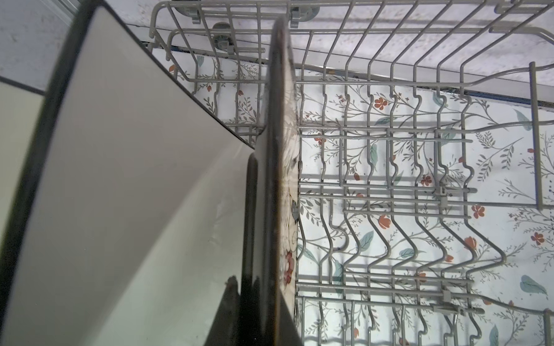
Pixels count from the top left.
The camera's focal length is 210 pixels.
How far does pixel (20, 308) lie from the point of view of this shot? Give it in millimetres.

52 millimetres from the camera.

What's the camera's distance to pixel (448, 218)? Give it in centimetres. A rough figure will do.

Estimated at 29 centimetres.

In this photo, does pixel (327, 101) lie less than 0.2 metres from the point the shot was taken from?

No.

